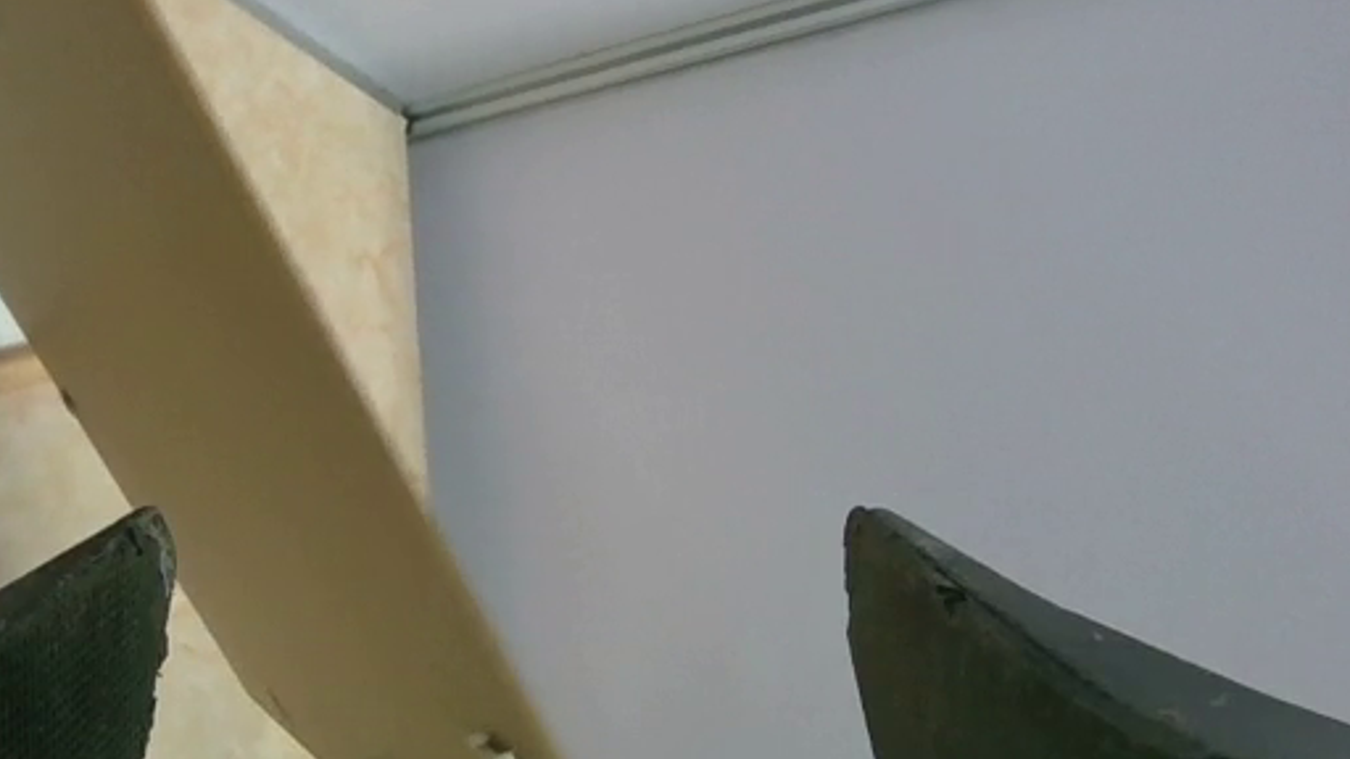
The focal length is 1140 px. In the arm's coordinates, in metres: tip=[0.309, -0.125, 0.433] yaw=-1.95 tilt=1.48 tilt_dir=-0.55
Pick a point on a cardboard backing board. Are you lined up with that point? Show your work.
Cardboard backing board: pixel (381, 673)
Where the gripper would land, going straight down: left of the picture
Error right in the picture ~ 0.118 m
Error up in the picture ~ 0.022 m
Picture right, in the arm's axes = (cos(yaw), sin(yaw)) = (cos(-1.95), sin(-1.95)) = (-0.370, -0.929)
Picture up, in the arm's axes = (-sin(yaw), cos(yaw)) = (0.929, -0.370)
Move = error right * picture right + error up * picture up = 0.118 * (-0.370, -0.929) + 0.022 * (0.929, -0.370) = (-0.023, -0.118) m
Goal = tip + move = (0.309, -0.125) + (-0.023, -0.118) = (0.286, -0.243) m
Length of the move = sqrt((-0.023)**2 + (-0.118)**2) = 0.120 m
Lined up (within 0.02 m)? 0.120 >= 0.02, so no
